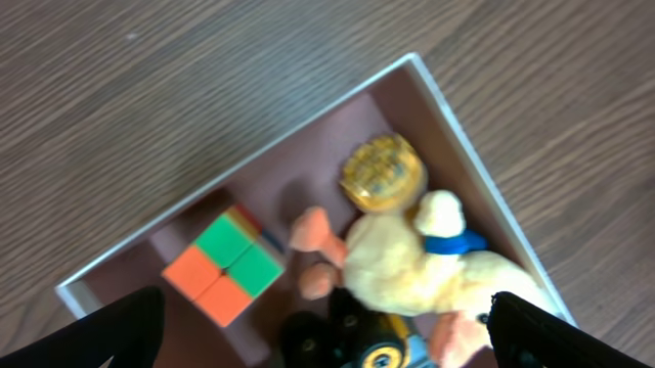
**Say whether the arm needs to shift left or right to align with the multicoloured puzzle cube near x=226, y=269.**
Left.

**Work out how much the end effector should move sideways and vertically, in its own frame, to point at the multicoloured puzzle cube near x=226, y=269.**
Left by 5.7 cm, then down by 5.4 cm.

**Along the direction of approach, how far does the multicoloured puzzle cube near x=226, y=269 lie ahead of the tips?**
Roughly 7.8 cm.

